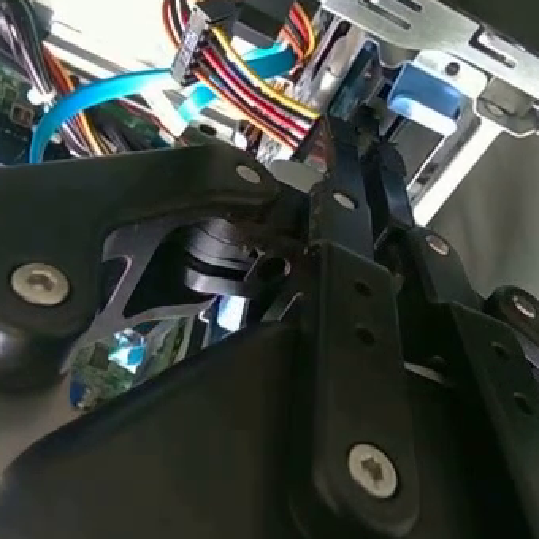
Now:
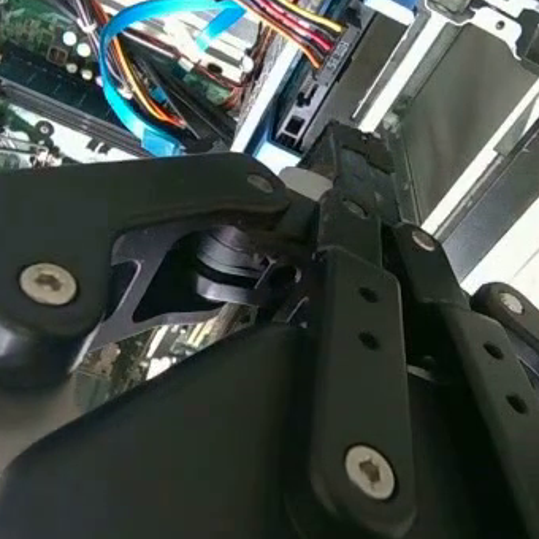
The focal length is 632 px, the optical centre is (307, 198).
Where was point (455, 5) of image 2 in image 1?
[515, 106]
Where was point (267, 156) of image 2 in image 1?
hidden
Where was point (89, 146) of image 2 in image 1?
hidden
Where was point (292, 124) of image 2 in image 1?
hidden
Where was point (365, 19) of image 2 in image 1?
[385, 123]
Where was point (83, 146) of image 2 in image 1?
hidden
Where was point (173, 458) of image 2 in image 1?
on the gripper
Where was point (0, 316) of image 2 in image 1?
on the gripper
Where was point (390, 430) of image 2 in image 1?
on the gripper
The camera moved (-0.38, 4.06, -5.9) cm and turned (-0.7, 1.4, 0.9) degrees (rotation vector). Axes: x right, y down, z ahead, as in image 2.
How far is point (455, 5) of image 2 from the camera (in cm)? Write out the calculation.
In image 1: (515, 106)
Lens distortion: small
Corrected for the turn = (515, 106) rotated by (0.7, -1.4, -0.9) degrees = (497, 96)
Disparity in y = 96 − 5 = 91 px
Pixels from centre = 96 − 198 = -102 px
Depth = (focal length × move down − pixels from centre × move ahead) ÷ disparity = (632 × 4.06 − (-102) × (-5.9)) ÷ 91 = (2565.92 − 601.8) ÷ 91 = 1964.12 ÷ 91 = 21.6 cm
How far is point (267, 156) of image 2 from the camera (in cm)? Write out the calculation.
In image 1: hidden, so can't triangulate
Estimated depth ≈ 24.4 cm
